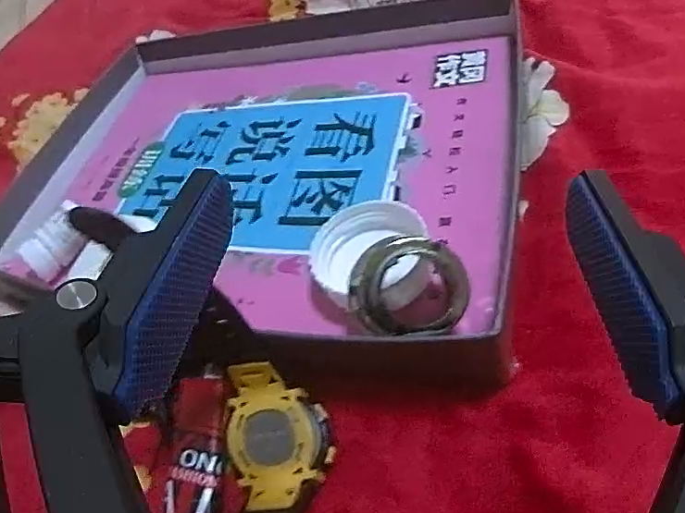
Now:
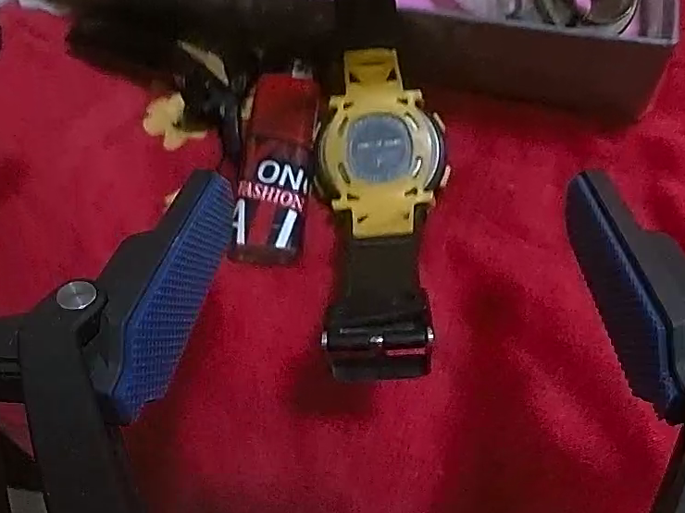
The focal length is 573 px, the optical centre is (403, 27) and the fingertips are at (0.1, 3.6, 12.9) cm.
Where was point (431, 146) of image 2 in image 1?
[312, 432]
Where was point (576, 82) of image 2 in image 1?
[429, 370]
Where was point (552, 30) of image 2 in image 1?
[385, 339]
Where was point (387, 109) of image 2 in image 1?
[273, 406]
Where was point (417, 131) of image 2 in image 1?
[297, 422]
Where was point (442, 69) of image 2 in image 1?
[318, 368]
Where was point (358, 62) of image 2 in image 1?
[242, 372]
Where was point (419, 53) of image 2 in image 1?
[292, 360]
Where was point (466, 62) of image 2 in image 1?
[332, 364]
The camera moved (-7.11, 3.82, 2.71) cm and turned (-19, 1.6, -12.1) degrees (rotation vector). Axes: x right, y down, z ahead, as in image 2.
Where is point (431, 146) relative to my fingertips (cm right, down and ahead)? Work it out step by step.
Same point in image 1: (312, 432)
Lens distortion: too large to triangulate
Depth: about 17.6 cm
Right of the camera = (x - centre x) * depth / focal length = (431 - 403) * 17.6 / 573 = 0.9 cm
Down from the camera = (y - centre y) * depth / focal length = (146 - 27) * 17.6 / 573 = 3.7 cm
Offset = (right, down, depth) - fingertips = (0.9, 3.7, 17.6) - (0.1, 3.6, 12.9) = (0.8, 0.1, 4.7) cm
If I closed now, would that point be between the fingertips? no
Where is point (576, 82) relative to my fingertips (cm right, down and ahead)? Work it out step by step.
Same point in image 1: (429, 370)
Lens distortion: noticeable, but triangulation still works here
Corrected for the turn = (429, 370) rotated by (19, -1.6, 12.1) degrees = (366, 146)
Shift in x = 366 - 576 = -210 px
Pixels from centre = 366 - 403 = -37 px
Depth = (focal length * move right - pixels from centre * move ahead) / shift = (573 * (-7.11) - (-37) * 2.71) / (-210) = (-4074.03 - (-100.27)) / (-210) = -3973.76 / (-210) = 18.9 cm
Right of the camera: about 5.9 cm
Down from the camera: about 1.9 cm
Offset = (right, down, depth) - fingertips = (5.9, 1.9, 18.9) - (0.1, 3.6, 12.9) = (5.8, -1.7, 6.0) cm
If I closed now, would that point be between the fingertips? no
